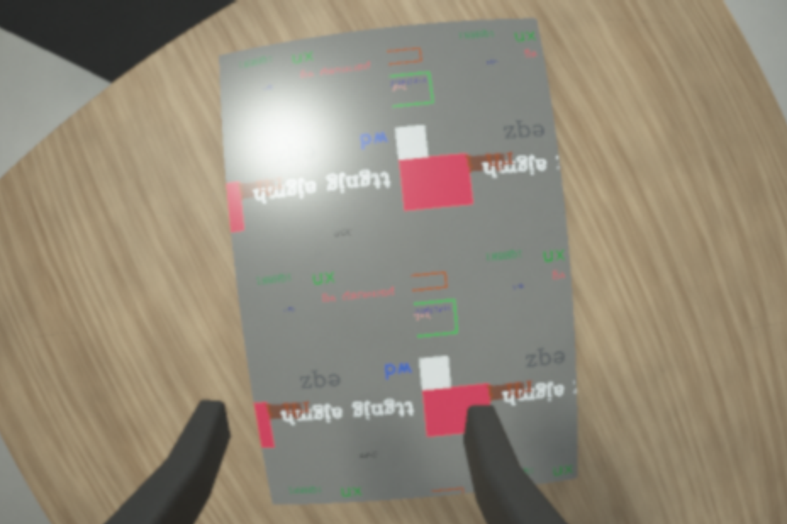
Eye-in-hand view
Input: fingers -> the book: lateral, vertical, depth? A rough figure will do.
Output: 2 centimetres to the right, then 0 centimetres up, then 12 centimetres forward
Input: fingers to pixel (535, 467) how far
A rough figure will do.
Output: 15 centimetres
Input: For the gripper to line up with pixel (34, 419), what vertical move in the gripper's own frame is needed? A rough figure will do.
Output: 10 centimetres down
